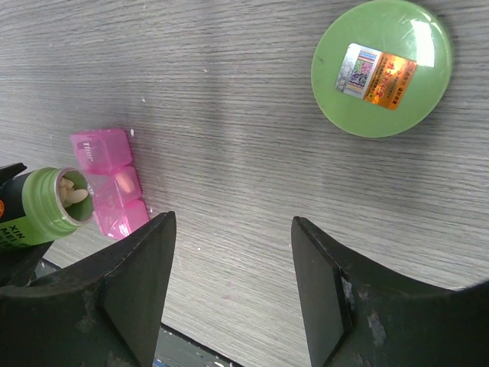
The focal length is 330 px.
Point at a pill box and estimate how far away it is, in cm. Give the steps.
Pixel: (101, 145)
Edges: (97, 130), (107, 173)
Size in pixels = √((107 − 97)² + (173 − 130)²) = 44 px
Physical size ≈ 3.0 cm
Distance = focal length × physical size ÷ size in pixels = 330 × 3.0 ÷ 44 = 22.5 cm
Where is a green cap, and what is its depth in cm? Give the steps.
Pixel: (382, 61)
Edges: (335, 21), (427, 113)
Size in pixels = √((427 − 335)² + (113 − 21)²) = 130 px
Physical size ≈ 4.8 cm
Distance = focal length × physical size ÷ size in pixels = 330 × 4.8 ÷ 130 = 12.2 cm
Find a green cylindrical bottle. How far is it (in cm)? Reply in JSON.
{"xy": [17, 218], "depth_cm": 20.3}
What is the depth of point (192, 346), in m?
0.304
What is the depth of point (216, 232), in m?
0.227
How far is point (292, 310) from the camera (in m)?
0.217
